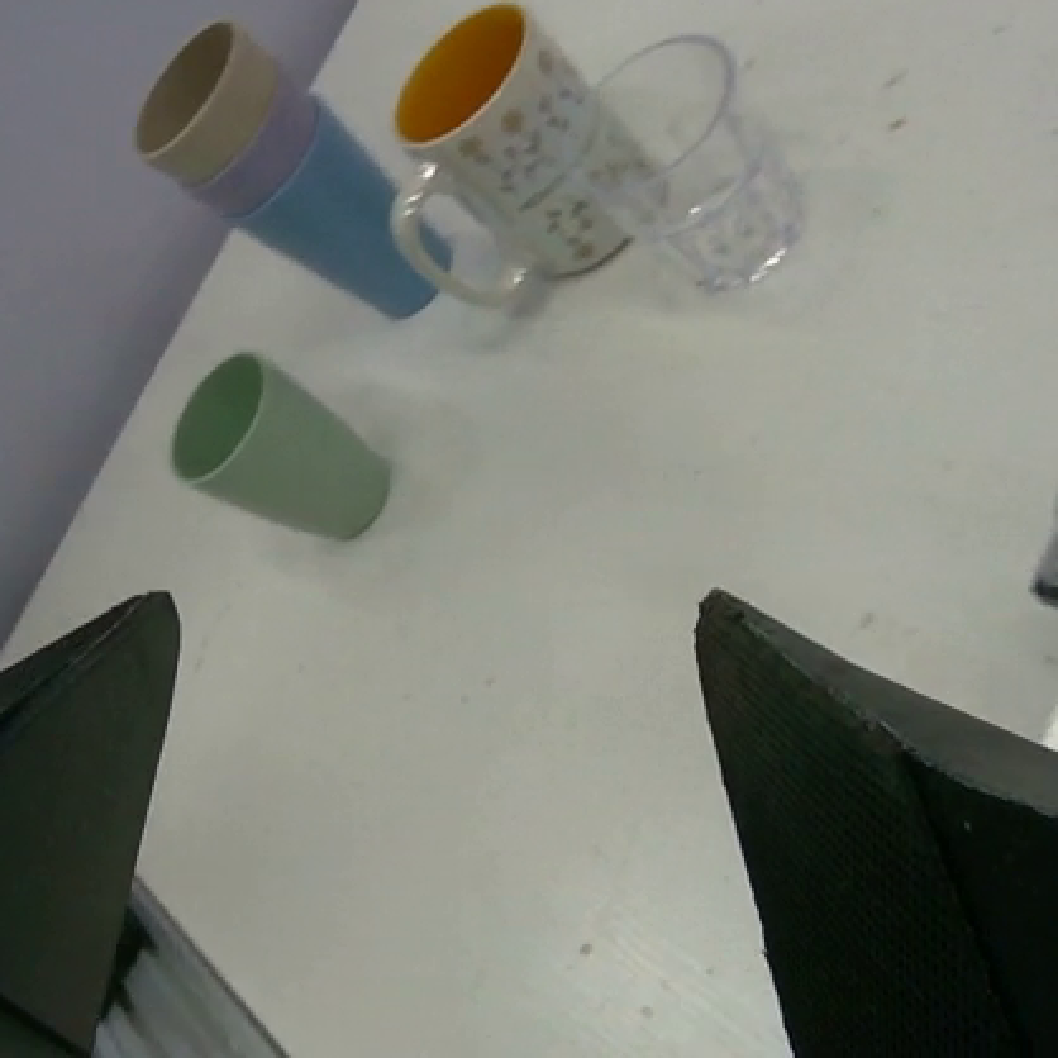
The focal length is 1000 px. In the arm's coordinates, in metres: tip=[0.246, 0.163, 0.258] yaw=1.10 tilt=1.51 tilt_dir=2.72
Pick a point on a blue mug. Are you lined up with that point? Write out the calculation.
Blue mug: at (327, 216)
Spot straight below the gripper: (953, 878)
Error right in the picture ≈ -0.201 m
Error up in the picture ≈ 0.357 m
Picture right, in the arm's axes = (cos(yaw), sin(yaw)) = (cos(1.10), sin(1.10)) = (0.454, 0.891)
Picture up, in the arm's axes = (-sin(yaw), cos(yaw)) = (-0.891, 0.454)
Move = error right × picture right + error up × picture up = -0.201 × (0.454, 0.891) + 0.357 × (-0.891, 0.454) = (-0.409, -0.017) m
Goal = tip + move = (0.246, 0.163) + (-0.409, -0.017) = (-0.163, 0.146) m
Length of the move = √((-0.409)² + (-0.017)²) = 0.409 m
Lined up (within 0.02 m)? 0.409 ≥ 0.02, so no
